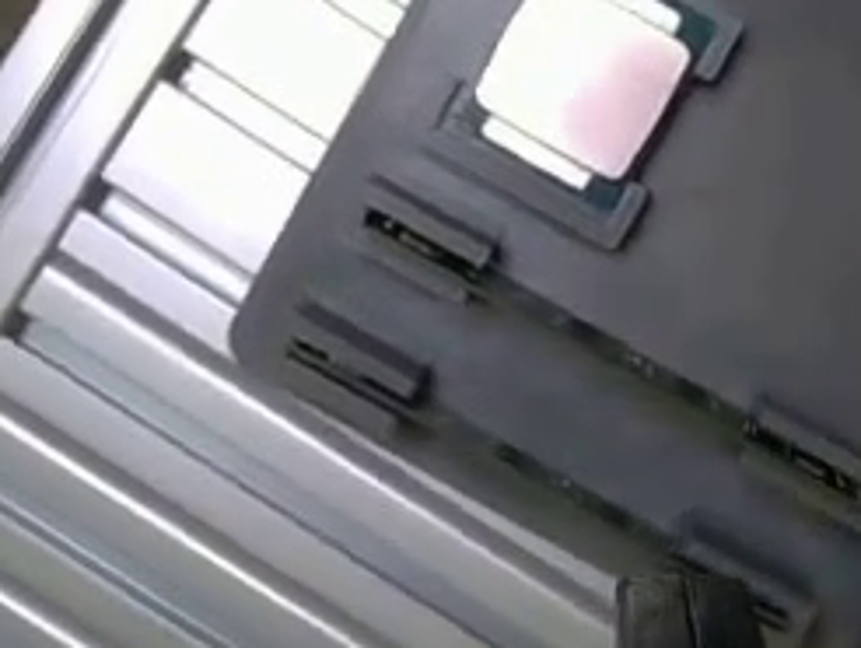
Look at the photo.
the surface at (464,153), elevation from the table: 0.02 meters
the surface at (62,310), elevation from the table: 0.00 meters
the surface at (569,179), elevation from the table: 0.02 meters
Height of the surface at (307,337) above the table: 0.03 meters
